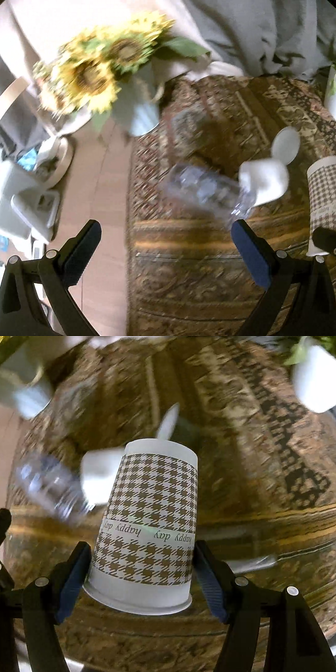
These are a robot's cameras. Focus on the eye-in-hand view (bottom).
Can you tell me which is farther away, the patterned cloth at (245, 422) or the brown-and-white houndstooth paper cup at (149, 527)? the patterned cloth
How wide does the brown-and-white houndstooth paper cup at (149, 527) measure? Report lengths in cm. about 5.2 centimeters
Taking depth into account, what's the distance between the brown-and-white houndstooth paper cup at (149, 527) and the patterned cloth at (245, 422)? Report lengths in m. about 0.271 meters
